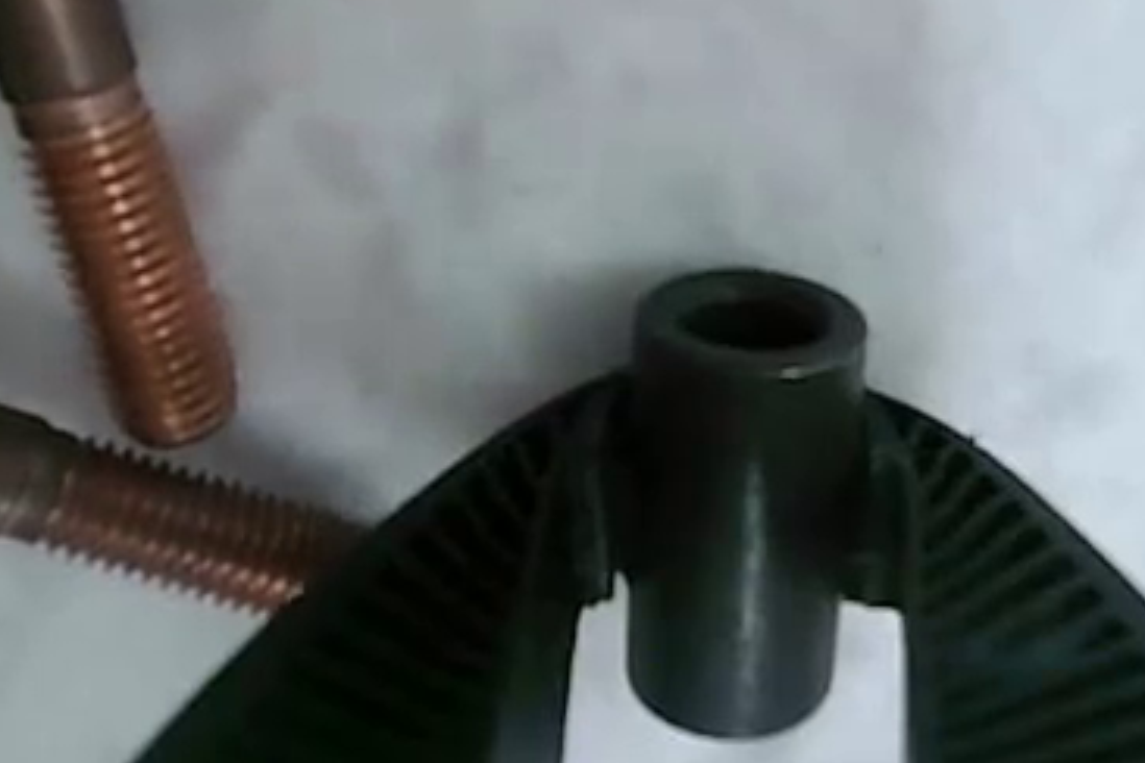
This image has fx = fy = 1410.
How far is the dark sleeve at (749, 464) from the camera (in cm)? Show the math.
Real size ≈ 3.9 cm
Edge pixels: (741, 737), (755, 271)
Apparent size = √((755 − 741)² + (737 − 271)²) = 466 px
Depth = focal length × real size ÷ apparent size = 1410 × 3.9 ÷ 466 = 11.8 cm
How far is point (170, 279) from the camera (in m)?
0.106
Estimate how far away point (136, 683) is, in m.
0.127
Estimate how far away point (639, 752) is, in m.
0.135
